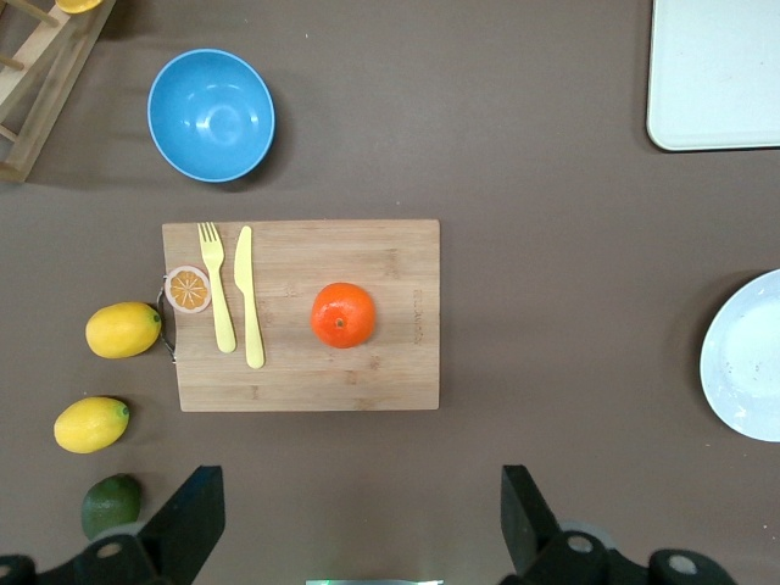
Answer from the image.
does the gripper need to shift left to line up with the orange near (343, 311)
yes
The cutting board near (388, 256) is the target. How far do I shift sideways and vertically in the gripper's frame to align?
0.1 inches to the right, 3.0 inches up
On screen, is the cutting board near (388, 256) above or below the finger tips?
above
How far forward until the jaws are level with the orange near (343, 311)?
14.1 inches
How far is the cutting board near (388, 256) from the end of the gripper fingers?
16.3 inches
